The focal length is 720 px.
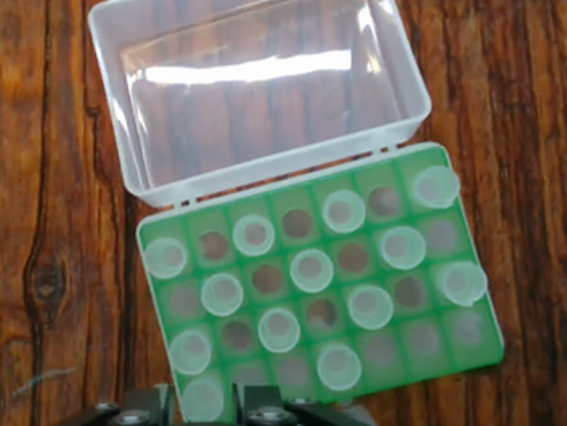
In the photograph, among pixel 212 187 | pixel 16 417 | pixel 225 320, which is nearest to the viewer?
pixel 225 320

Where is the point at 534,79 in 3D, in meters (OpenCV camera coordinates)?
(0.138, -0.074, 0.417)

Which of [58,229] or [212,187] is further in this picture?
[58,229]

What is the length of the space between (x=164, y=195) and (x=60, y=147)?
146mm

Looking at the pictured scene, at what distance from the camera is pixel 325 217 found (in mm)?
268

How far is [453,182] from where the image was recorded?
10.49 inches

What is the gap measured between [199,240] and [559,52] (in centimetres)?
25.3

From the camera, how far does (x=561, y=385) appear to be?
0.415 m

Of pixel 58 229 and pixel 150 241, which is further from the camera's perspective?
pixel 58 229

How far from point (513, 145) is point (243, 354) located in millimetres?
220

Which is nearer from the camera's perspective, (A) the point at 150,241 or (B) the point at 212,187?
(A) the point at 150,241

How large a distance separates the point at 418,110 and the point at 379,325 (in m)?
0.093

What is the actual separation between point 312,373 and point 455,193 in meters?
0.084

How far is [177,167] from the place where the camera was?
398 mm

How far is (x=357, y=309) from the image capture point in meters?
0.272

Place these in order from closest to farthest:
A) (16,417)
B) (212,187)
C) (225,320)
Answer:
(225,320) < (212,187) < (16,417)

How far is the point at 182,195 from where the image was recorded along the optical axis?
29.7cm

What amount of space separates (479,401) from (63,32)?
0.313 m

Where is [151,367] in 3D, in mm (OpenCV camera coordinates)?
(-75, 88, 411)

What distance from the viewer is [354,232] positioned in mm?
274

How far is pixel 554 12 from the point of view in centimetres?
41.8

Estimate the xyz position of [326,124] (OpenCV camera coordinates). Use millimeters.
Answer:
(23, -47, 391)

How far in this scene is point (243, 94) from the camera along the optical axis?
392 millimetres
